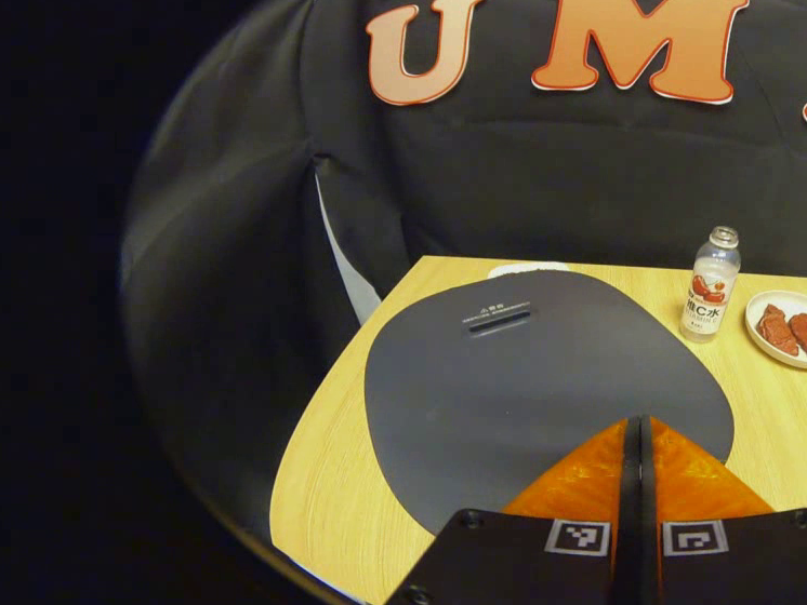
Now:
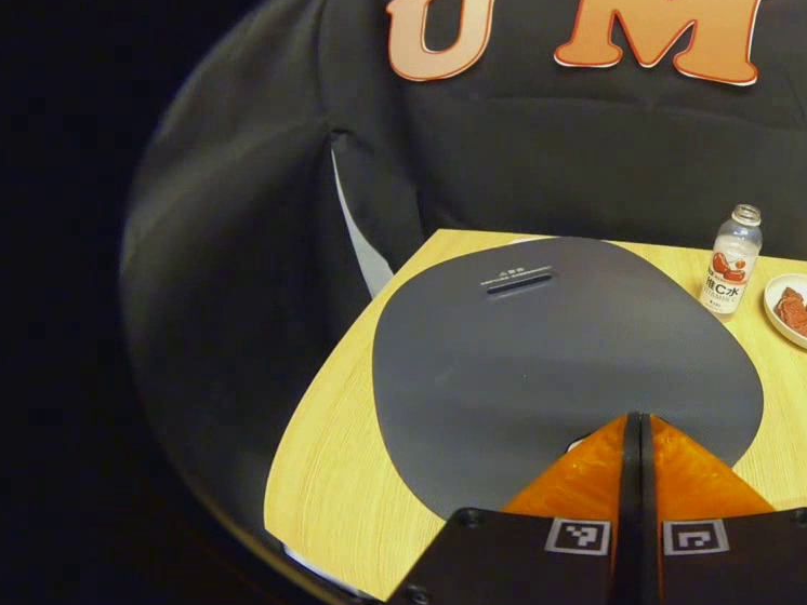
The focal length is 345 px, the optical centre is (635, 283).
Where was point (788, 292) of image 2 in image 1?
[769, 309]
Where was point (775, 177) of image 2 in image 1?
[754, 194]
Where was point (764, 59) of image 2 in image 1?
[739, 76]
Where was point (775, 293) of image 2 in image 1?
[756, 311]
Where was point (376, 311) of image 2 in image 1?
[367, 341]
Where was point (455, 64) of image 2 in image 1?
[435, 88]
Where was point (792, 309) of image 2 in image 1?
[774, 326]
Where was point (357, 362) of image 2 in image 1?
[349, 389]
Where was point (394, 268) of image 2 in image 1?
[381, 295]
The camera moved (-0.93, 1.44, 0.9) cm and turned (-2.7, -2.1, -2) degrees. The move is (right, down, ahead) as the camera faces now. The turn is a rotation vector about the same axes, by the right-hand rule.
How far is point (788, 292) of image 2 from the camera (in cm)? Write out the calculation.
Match in image 1: (769, 309)
Lens distortion: too large to triangulate
Depth: about 58.8 cm
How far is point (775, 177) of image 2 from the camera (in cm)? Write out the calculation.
Match in image 1: (754, 194)
Lens distortion: too large to triangulate
Depth: about 62.8 cm
